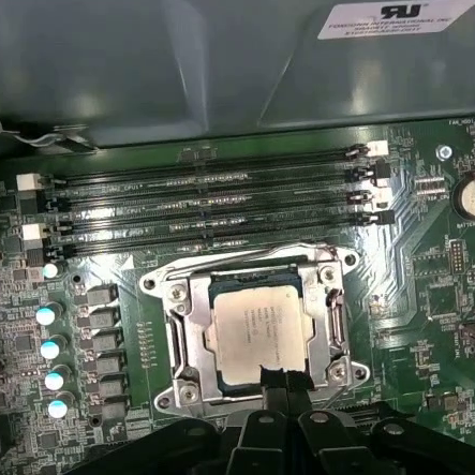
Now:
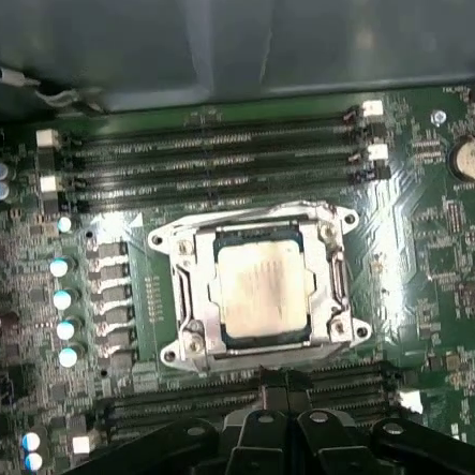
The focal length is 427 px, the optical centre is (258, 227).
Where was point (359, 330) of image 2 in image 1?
[358, 373]
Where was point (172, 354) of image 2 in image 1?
[166, 400]
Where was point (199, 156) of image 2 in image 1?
[193, 194]
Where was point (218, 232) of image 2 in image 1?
[213, 275]
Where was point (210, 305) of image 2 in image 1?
[206, 351]
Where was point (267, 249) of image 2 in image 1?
[265, 294]
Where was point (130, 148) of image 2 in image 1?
[119, 187]
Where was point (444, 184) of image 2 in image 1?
[447, 223]
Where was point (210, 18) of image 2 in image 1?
[209, 79]
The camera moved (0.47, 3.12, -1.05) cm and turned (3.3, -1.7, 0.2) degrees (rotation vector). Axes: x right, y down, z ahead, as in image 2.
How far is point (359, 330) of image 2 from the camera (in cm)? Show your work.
Match in image 1: (358, 373)
Lens distortion: small
Without the rotation = (358, 373) rotated by (-3.3, 1.7, -0.2) degrees = (374, 402)
Parallax in y = 402 - 330 = 72 px
Pixels from centre = 402 - 227 = 175 px
Depth = (focal length * move down - pixels from centre * move ahead) / parallax = (427 * 3.12 - 175 * (-1.05)) / 72 = (1332.24 - (-183.75)) / 72 = 1515.99 / 72 = 21.1 cm
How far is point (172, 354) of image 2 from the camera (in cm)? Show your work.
Match in image 1: (166, 400)
Lens distortion: small
Without the rotation = (166, 400) rotated by (-3.3, 1.7, -0.2) degrees = (178, 429)
Parallax in y = 429 - 354 = 75 px
Pixels from centre = 429 - 227 = 202 px
Depth = (focal length * move down - pixels from centre * move ahead) / parallax = (427 * 3.12 - 202 * (-1.05)) / 75 = (1332.24 - (-212.1)) / 75 = 1544.34 / 75 = 20.6 cm
